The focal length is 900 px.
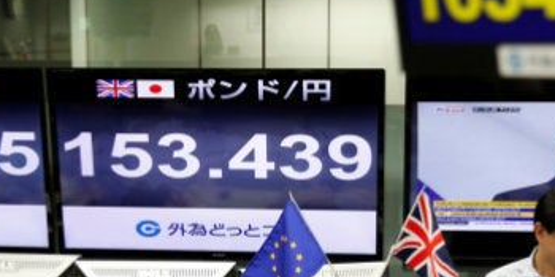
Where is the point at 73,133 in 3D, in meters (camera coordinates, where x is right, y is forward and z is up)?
(-0.82, 3.63, 0.02)

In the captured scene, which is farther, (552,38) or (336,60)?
(336,60)

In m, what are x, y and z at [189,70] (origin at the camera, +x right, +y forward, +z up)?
(-0.35, 3.56, 0.27)

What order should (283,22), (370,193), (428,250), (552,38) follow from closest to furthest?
1. (552,38)
2. (428,250)
3. (370,193)
4. (283,22)

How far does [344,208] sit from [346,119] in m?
0.36

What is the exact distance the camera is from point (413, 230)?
2454 mm

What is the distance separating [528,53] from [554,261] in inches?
80.9

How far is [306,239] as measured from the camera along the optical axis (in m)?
2.29

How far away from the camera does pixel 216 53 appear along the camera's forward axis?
500 centimetres

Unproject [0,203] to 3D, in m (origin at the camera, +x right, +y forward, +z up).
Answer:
(-1.15, 3.72, -0.27)

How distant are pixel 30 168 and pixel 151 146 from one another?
512 mm

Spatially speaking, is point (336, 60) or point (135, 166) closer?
point (135, 166)

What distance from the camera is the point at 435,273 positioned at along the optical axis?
244cm

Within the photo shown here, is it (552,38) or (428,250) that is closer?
(552,38)

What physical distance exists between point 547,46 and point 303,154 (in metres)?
2.50

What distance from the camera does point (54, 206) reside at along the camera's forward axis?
3.69 meters

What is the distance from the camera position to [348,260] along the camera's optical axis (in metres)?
3.63

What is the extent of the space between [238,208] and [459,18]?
2567 mm

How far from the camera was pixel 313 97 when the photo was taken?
11.6ft

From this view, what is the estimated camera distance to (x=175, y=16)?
16.2 ft

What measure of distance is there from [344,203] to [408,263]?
1.16 m

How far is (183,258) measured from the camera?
3.69 m

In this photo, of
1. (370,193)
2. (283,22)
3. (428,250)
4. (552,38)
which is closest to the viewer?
(552,38)
